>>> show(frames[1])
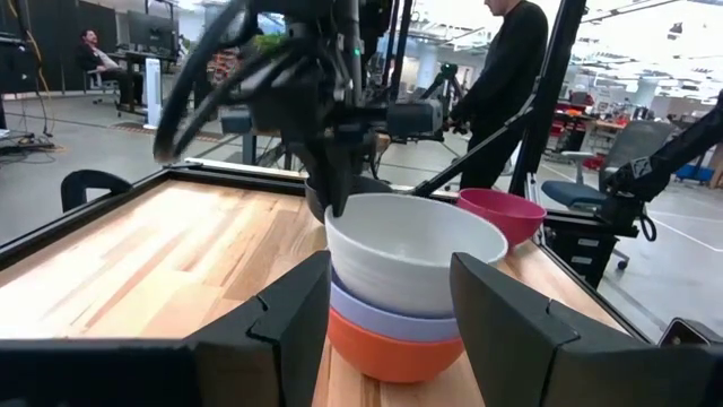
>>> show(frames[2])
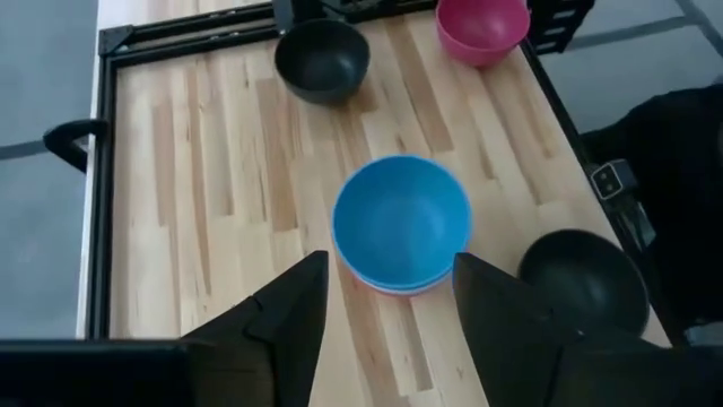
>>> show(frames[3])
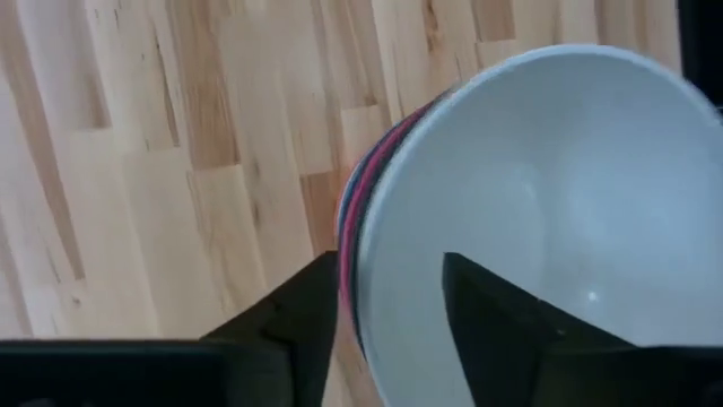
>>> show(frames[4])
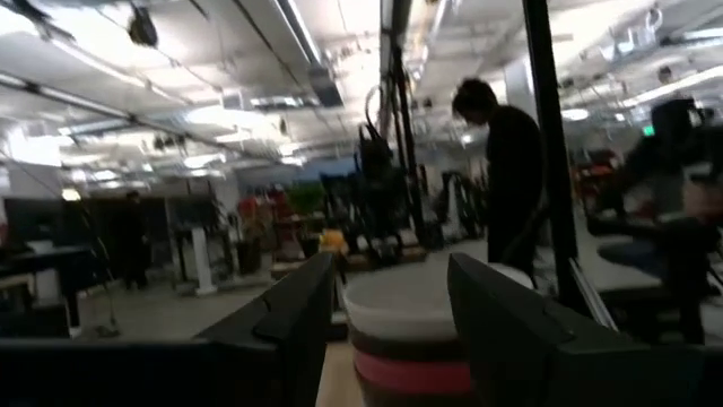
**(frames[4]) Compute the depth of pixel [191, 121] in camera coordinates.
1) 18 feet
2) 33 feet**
1)

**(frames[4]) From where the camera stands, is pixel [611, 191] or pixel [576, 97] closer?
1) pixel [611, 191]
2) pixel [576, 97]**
1)

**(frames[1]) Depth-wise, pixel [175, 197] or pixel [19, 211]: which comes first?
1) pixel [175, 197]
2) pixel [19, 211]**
1)

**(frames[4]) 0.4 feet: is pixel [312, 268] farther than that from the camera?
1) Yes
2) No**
2)

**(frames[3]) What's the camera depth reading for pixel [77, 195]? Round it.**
1 foot

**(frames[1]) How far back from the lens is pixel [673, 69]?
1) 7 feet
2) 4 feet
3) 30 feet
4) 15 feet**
4)

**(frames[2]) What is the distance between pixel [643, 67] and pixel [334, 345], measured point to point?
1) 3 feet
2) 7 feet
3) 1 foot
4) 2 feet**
2)

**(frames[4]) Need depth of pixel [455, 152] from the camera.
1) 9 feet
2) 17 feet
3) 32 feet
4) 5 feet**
2)

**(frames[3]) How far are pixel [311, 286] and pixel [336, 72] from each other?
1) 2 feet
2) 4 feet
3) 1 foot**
3)

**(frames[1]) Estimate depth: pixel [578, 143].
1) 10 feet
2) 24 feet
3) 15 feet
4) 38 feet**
3)

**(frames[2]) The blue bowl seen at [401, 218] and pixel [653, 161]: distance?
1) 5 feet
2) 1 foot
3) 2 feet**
3)

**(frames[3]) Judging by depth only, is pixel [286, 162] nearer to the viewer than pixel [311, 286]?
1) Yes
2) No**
2)

